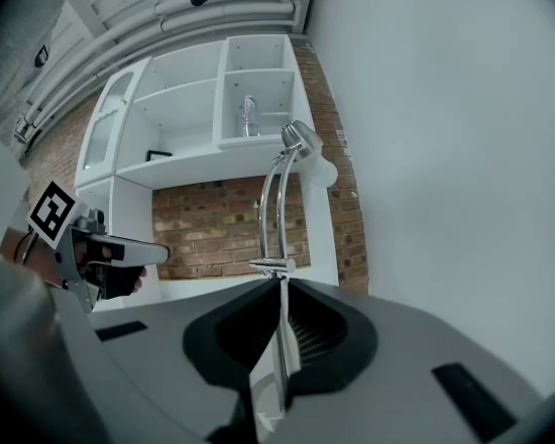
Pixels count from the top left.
Question: Depth to pixel column 389, row 116, please.
A) 29.5 inches
B) 16.0 inches
Answer: B

Question: Camera-to-pixel column 329, row 199 range?
A) 28.3 inches
B) 51.9 inches
Answer: A

Question: Out of pixel column 182, row 216 and pixel column 210, row 149, which one is the farther away?
A) pixel column 210, row 149
B) pixel column 182, row 216
Answer: B

